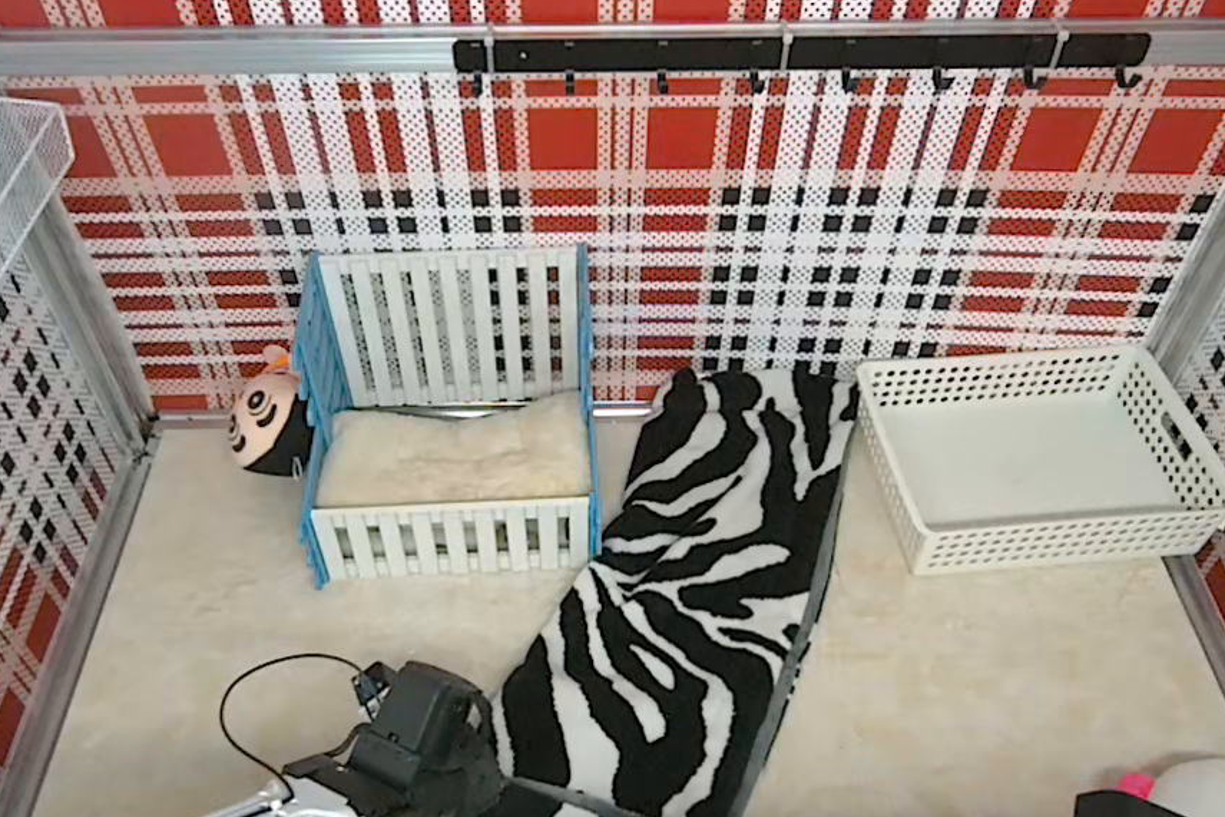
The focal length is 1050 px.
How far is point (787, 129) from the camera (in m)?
1.012
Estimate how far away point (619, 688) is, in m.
0.980
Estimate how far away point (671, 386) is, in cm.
125.3
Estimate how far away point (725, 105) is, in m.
0.988
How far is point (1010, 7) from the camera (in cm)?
91.0
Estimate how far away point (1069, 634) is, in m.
1.049
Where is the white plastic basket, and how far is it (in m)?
(1111, 475), 1.182 m
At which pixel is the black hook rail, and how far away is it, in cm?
(1040, 55), 89.9 cm
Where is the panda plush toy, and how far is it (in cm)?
(268, 427), 111.2 cm
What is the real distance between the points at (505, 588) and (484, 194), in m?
0.403
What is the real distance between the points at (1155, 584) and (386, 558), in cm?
79.4
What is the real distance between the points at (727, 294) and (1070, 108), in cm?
38.1
